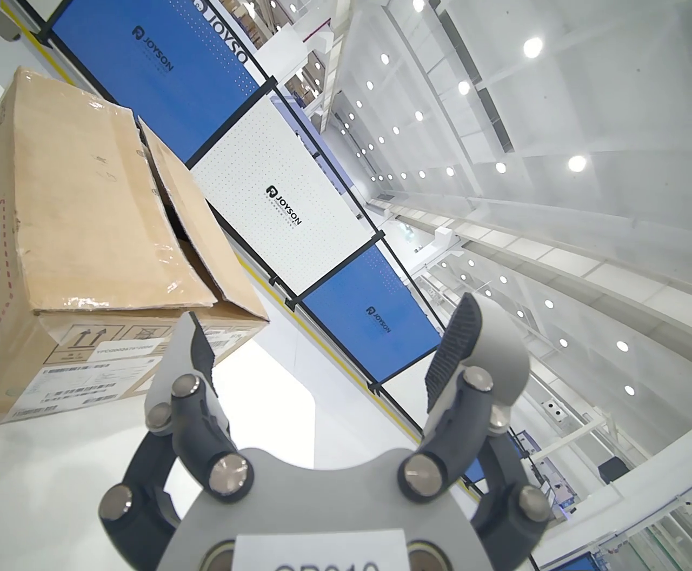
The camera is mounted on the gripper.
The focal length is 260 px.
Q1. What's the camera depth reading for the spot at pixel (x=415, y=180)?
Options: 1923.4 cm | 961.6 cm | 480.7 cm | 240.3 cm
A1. 961.6 cm

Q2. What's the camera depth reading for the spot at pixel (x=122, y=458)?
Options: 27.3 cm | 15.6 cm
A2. 27.3 cm

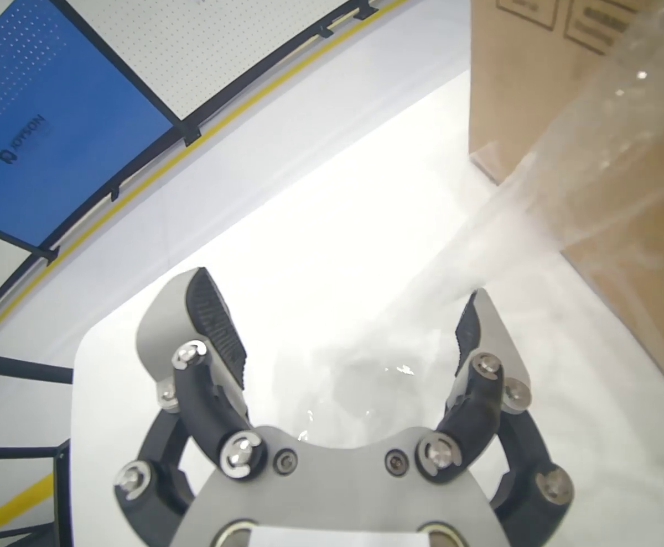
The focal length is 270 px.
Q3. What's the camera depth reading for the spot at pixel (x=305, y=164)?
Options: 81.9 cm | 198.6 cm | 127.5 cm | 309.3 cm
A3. 127.5 cm

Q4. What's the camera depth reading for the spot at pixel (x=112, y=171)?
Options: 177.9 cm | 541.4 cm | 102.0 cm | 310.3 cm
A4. 177.9 cm

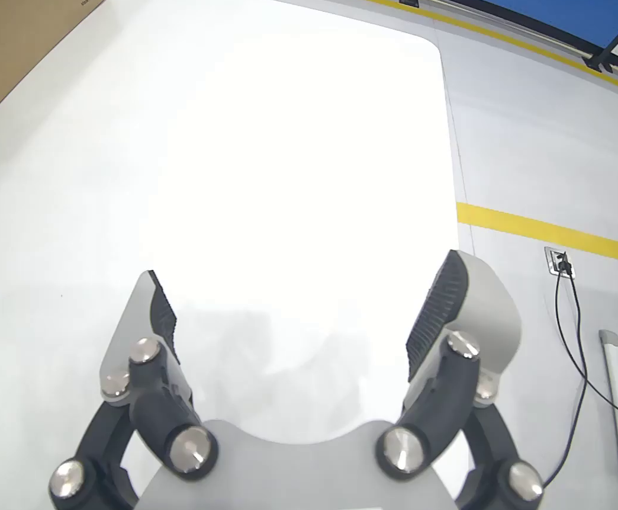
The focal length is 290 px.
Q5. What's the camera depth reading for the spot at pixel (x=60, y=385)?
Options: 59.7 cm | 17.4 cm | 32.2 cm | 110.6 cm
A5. 17.4 cm

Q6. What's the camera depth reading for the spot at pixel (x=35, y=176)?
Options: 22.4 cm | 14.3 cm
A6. 22.4 cm

